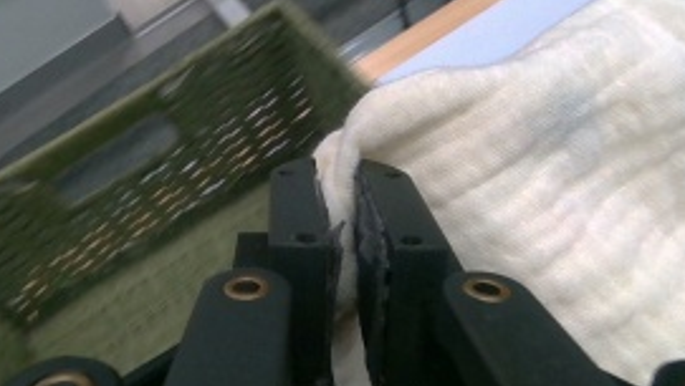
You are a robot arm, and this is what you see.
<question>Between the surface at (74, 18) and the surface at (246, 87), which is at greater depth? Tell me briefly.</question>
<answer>The surface at (74, 18), I'd say.</answer>
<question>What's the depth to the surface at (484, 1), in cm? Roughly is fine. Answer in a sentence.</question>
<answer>That's 46 centimetres.</answer>
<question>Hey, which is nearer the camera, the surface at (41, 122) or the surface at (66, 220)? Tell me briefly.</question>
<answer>The surface at (66, 220).</answer>
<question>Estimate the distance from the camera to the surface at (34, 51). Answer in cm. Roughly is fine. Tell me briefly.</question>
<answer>144 centimetres.</answer>
